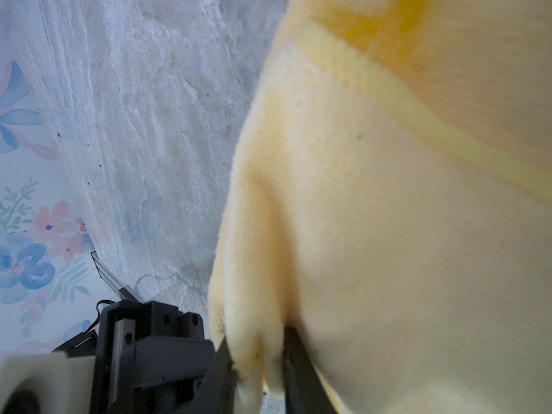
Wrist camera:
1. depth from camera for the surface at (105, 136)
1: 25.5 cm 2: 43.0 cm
1
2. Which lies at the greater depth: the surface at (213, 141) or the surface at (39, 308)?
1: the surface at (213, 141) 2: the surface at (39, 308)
2
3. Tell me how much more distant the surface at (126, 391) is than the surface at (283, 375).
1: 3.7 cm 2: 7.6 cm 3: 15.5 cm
1
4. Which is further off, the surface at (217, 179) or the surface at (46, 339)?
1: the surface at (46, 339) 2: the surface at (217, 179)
1
